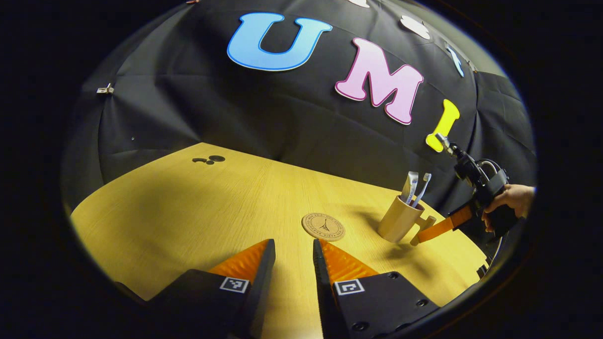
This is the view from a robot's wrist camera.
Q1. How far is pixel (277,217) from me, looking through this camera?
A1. 27.0 cm

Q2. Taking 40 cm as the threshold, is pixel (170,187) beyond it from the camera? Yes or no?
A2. no

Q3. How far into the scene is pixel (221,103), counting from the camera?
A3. 44.7 cm

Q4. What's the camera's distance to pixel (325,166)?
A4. 61.5 cm

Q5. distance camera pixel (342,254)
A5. 11.3 cm

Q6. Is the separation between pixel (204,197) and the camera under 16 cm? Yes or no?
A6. no

